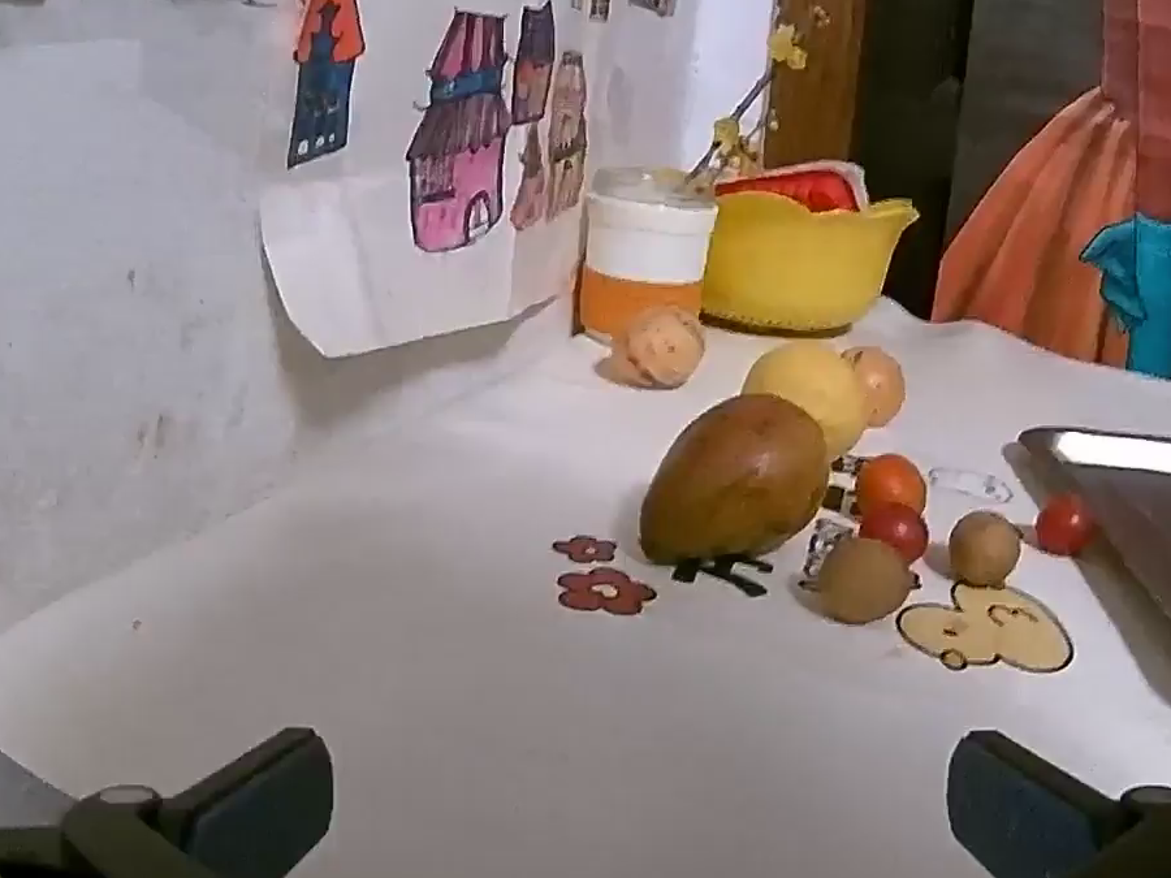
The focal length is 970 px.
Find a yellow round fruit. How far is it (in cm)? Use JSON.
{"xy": [808, 373], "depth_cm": 41.0}
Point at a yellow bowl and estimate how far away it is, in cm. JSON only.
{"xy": [794, 268], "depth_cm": 64.4}
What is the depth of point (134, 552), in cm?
27.9
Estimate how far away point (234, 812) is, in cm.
10.3
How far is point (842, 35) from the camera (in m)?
0.760
